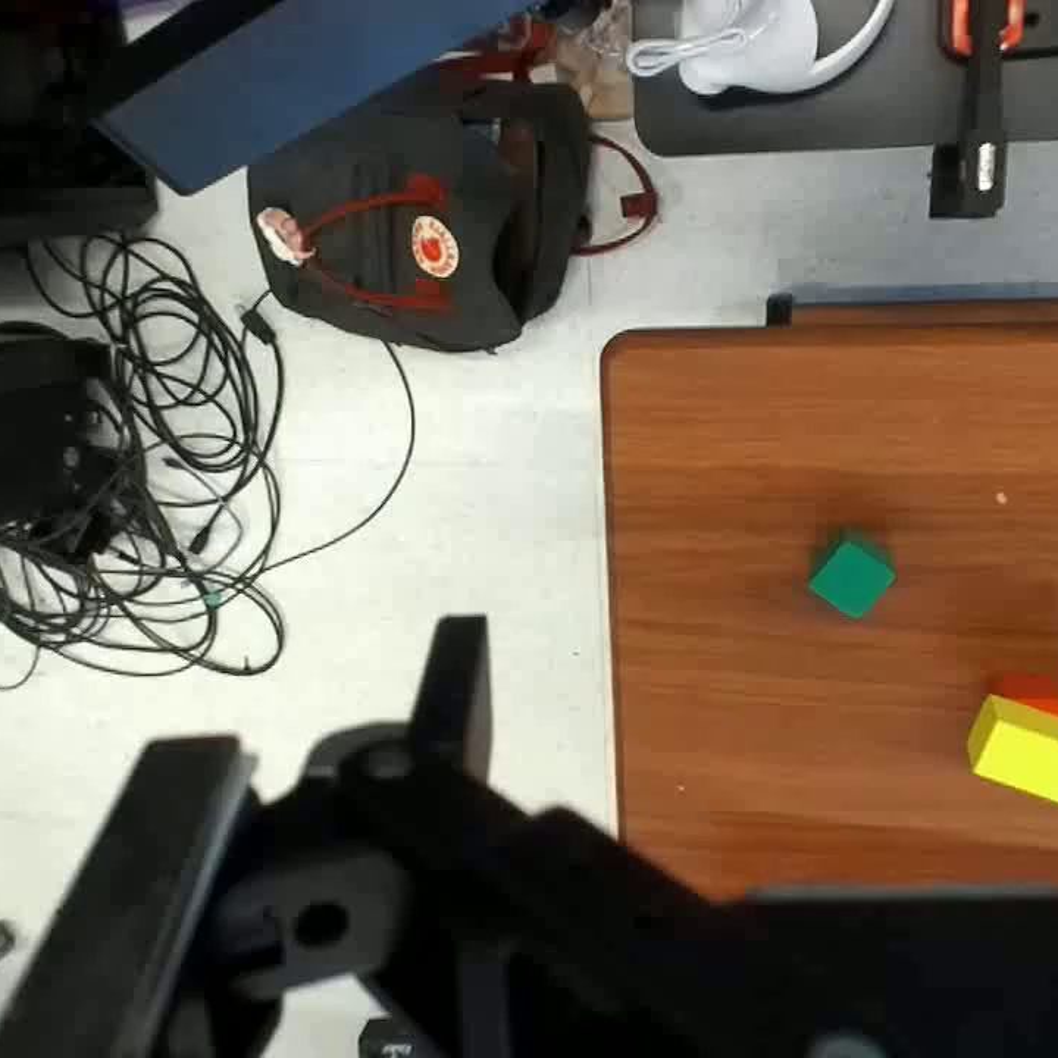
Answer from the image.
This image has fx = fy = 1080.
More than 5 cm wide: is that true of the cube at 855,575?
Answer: No
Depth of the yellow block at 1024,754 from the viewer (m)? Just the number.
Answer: 0.492
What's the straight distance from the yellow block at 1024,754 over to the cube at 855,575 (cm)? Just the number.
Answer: 11.1
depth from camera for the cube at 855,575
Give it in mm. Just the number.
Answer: 518
